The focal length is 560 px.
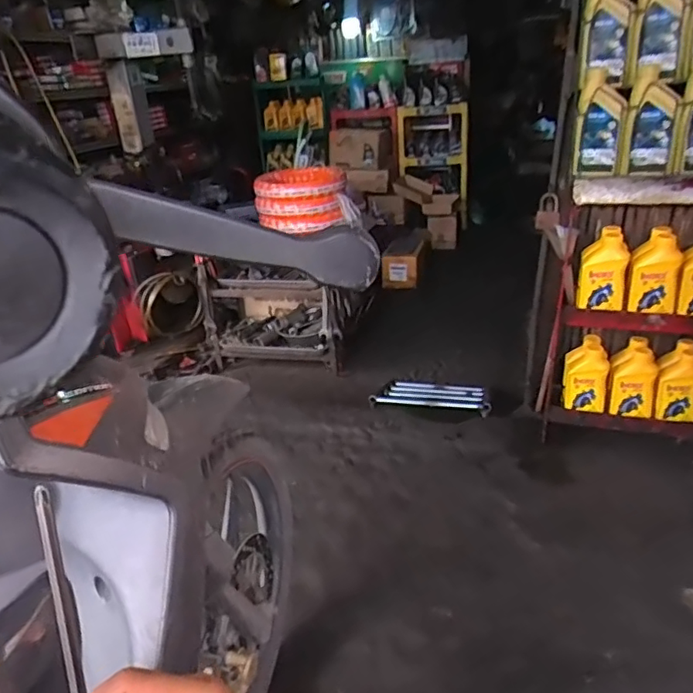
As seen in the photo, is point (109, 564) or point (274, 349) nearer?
point (109, 564)

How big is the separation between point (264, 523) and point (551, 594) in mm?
616

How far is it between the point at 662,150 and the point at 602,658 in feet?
3.285

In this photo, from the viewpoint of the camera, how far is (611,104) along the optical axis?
113.8 cm

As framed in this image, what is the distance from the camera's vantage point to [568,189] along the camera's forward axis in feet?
4.620

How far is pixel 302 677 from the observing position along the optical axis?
99.0cm

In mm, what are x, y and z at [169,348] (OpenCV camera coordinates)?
(-803, 9, 2538)

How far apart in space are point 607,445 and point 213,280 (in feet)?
5.363

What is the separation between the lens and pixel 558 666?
1034 millimetres

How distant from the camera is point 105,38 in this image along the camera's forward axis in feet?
7.962

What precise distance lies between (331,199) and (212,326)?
0.831 metres

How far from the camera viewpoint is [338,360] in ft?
7.641

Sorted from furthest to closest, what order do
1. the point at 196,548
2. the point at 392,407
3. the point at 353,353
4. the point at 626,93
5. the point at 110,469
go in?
1. the point at 353,353
2. the point at 392,407
3. the point at 626,93
4. the point at 196,548
5. the point at 110,469

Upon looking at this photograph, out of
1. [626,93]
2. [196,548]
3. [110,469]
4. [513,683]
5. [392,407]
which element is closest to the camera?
[110,469]

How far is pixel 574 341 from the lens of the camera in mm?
1558

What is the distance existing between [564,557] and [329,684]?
565mm

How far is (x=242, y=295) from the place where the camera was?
2522mm

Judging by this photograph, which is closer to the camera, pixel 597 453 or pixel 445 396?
pixel 597 453

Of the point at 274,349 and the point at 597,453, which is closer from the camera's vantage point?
the point at 597,453

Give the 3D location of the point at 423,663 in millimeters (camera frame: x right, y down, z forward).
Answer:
(145, 596, 1049)

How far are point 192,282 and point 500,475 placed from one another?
1.655 metres

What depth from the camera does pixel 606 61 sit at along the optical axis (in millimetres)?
1150

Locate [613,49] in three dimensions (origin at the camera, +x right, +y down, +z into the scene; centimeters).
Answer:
(55.2, -61.5, 115.4)
